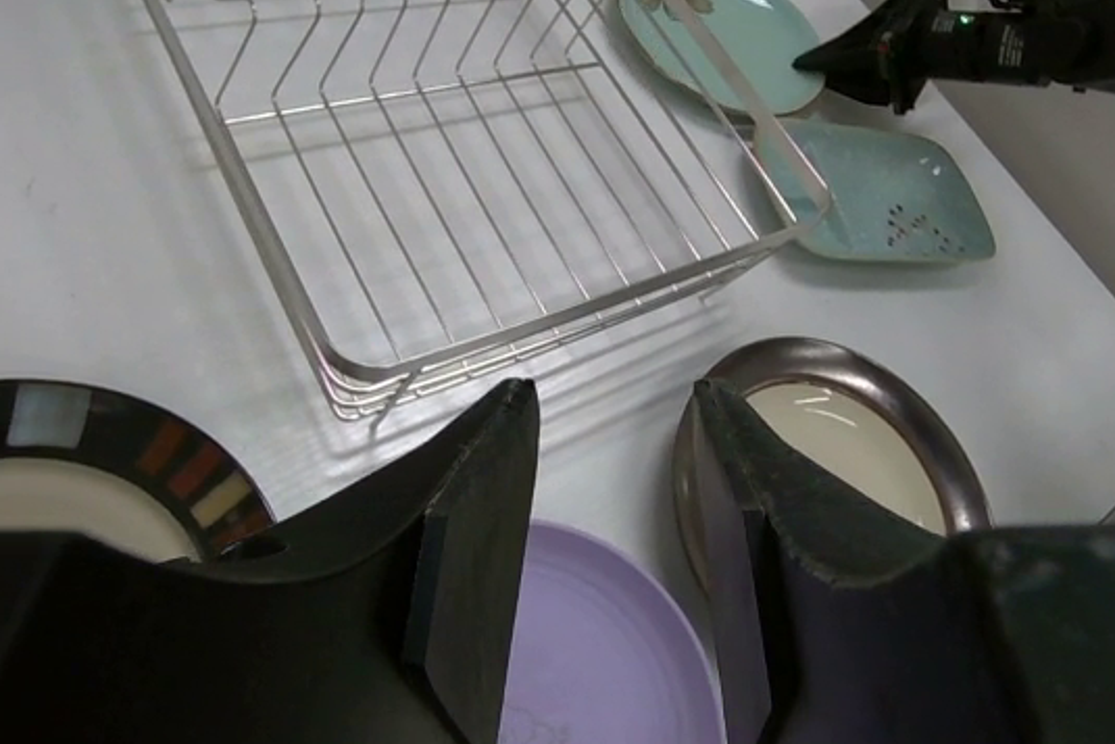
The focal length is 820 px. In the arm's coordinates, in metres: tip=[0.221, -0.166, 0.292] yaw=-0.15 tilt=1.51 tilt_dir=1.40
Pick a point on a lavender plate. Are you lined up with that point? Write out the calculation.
Lavender plate: at (611, 709)
Spot straight below the gripper: (402, 680)
Offset right in the picture ~ 0.097 m
Offset up in the picture ~ -0.008 m
Picture right, in the arm's axes = (cos(yaw), sin(yaw)) = (cos(-0.15), sin(-0.15)) = (0.989, -0.149)
Picture up, in the arm's axes = (-sin(yaw), cos(yaw)) = (0.149, 0.989)
Move = offset right * picture right + offset up * picture up = 0.097 * (0.989, -0.149) + (-0.008) * (0.149, 0.989) = (0.095, -0.022) m
Target = tip + move = (0.221, -0.166) + (0.095, -0.022) = (0.316, -0.188) m
Distance to move = sqrt(0.095**2 + (-0.022)**2) = 0.098 m
Lined up (within 0.02 m)? 0.098 >= 0.02, so no
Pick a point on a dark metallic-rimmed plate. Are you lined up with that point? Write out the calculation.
Dark metallic-rimmed plate: at (788, 359)
Spot straight below the gripper: (402, 680)
Offset right in the picture ~ 0.205 m
Offset up in the picture ~ 0.198 m
Picture right, in the arm's axes = (cos(yaw), sin(yaw)) = (cos(-0.15), sin(-0.15)) = (0.989, -0.149)
Picture up, in the arm's axes = (-sin(yaw), cos(yaw)) = (0.149, 0.989)
Move = offset right * picture right + offset up * picture up = 0.205 * (0.989, -0.149) + 0.198 * (0.149, 0.989) = (0.232, 0.165) m
Target = tip + move = (0.221, -0.166) + (0.232, 0.165) = (0.453, -0.001) m
Distance to move = sqrt(0.232**2 + 0.165**2) = 0.285 m
Lined up (within 0.02 m)? 0.285 >= 0.02, so no
